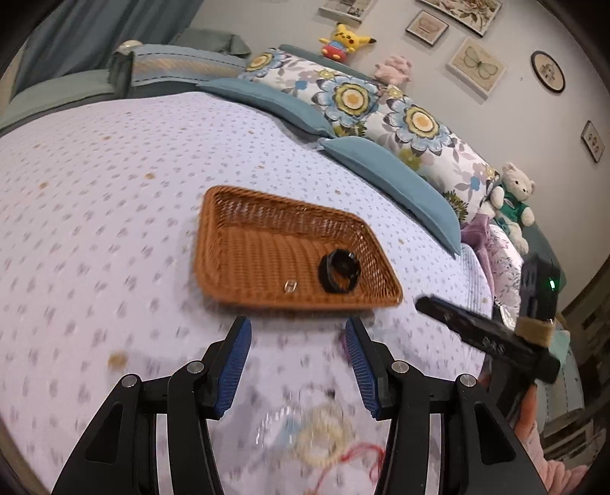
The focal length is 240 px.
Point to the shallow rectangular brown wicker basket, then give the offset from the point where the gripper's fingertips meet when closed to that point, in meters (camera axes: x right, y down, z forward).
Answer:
(267,251), offset (-0.048, -0.047, 0.213)

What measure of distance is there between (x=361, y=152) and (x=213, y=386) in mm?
844

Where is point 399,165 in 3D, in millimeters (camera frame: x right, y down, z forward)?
(370, -354, 773)

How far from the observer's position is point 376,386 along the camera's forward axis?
6.9 cm

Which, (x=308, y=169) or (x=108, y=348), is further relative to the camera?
(x=308, y=169)

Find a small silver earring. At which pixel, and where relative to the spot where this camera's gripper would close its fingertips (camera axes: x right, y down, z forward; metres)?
(291,286), offset (-0.012, 0.000, 0.185)

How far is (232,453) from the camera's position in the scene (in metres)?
0.152

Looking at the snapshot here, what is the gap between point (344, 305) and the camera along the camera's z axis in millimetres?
270

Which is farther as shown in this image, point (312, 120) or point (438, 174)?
point (438, 174)

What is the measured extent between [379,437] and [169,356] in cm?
25.3

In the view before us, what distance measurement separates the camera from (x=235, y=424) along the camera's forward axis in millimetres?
175

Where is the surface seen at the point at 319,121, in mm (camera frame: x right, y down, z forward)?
(73, -523, 772)

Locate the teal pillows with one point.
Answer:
(389, 179)

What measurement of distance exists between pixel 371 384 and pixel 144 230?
0.324 meters

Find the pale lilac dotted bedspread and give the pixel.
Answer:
(95, 229)

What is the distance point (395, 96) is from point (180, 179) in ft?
3.233

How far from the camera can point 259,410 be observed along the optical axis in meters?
0.195

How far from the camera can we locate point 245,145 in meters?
0.621

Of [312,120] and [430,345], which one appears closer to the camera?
[430,345]

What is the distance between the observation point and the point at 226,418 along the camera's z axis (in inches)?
6.88

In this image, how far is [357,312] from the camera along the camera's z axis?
35.2 centimetres
